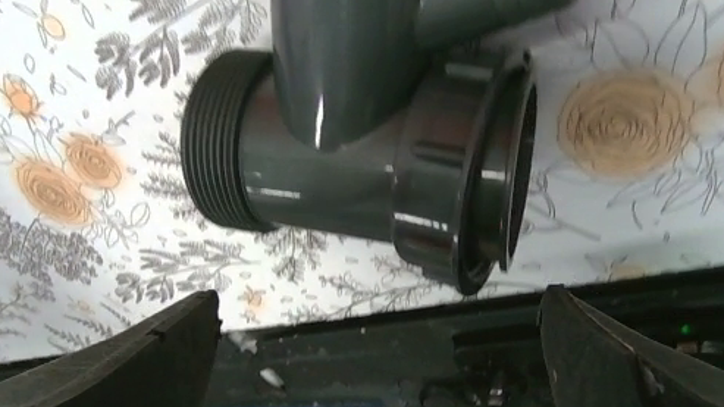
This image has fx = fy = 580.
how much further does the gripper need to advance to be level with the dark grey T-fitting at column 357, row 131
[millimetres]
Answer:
32 mm
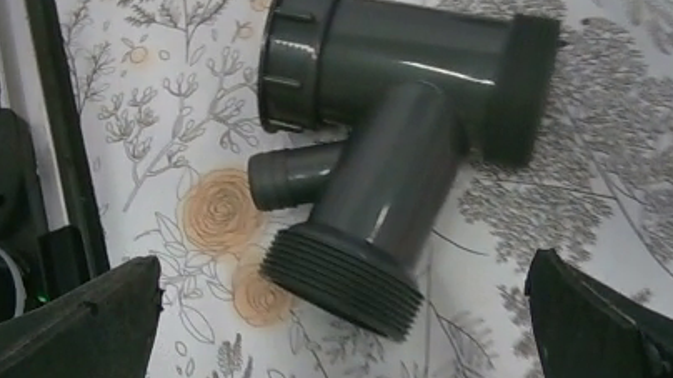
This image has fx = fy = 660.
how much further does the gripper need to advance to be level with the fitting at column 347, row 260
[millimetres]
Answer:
37 mm
